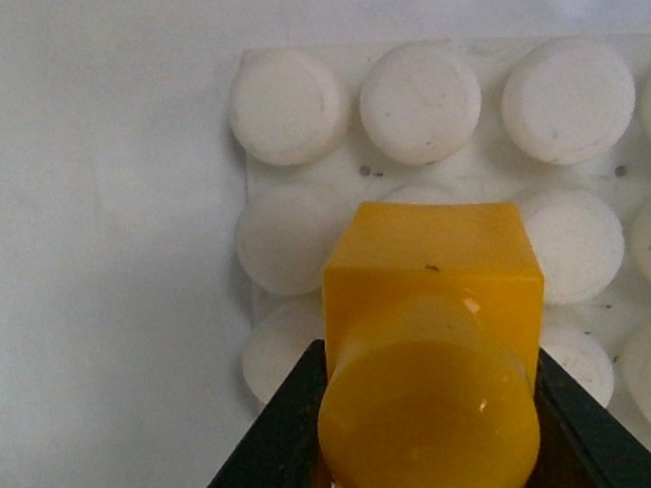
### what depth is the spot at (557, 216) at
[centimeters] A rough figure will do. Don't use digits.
thirteen centimetres

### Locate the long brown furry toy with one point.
can't see any long brown furry toy

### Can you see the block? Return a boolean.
true

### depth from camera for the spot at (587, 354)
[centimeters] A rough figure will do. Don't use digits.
thirteen centimetres

